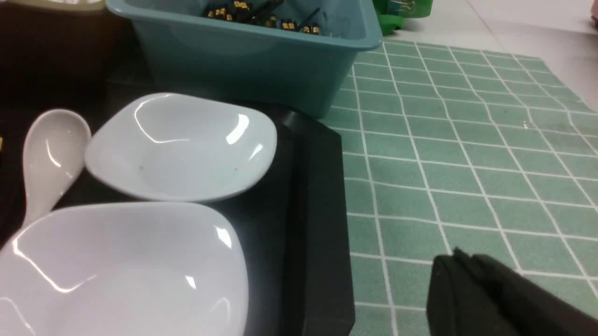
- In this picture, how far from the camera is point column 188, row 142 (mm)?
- around 360 mm
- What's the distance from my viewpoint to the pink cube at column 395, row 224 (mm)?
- I don't see a pink cube.
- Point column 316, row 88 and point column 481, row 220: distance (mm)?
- around 187 mm
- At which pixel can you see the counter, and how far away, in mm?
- column 467, row 140, 442 mm
